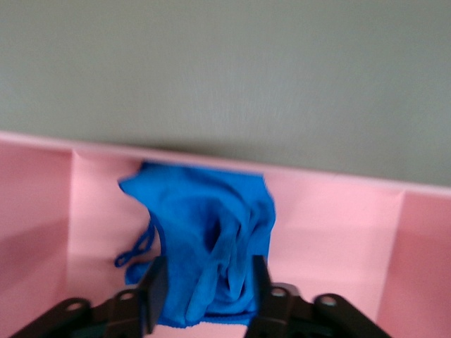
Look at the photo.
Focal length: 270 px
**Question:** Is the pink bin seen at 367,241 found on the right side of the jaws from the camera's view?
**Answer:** yes

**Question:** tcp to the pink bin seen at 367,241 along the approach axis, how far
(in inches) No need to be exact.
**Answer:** 4 in more.

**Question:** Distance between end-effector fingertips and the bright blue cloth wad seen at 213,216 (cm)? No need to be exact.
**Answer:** The bright blue cloth wad seen at 213,216 is 5 cm away.

